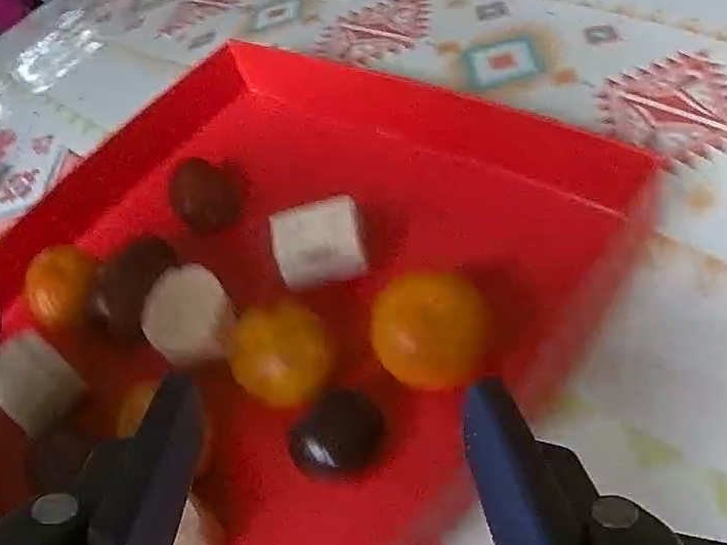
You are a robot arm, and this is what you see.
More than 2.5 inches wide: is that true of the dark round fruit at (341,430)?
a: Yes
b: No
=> b
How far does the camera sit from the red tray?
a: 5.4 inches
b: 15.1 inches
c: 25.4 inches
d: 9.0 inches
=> d
